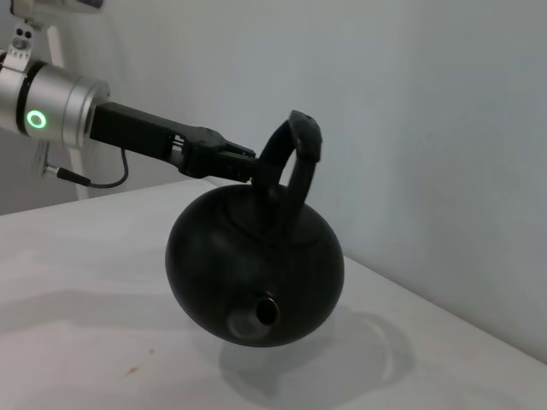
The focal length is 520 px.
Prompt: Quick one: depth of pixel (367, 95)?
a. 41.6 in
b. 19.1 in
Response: b

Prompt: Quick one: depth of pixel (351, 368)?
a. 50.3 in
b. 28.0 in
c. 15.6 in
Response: c

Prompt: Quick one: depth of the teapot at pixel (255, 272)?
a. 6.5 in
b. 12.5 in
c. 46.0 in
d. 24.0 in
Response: b

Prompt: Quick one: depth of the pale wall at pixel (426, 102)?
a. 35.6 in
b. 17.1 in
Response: b

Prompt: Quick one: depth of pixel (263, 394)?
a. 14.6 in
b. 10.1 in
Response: a

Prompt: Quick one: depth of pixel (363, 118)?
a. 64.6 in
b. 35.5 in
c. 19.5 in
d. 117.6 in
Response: c

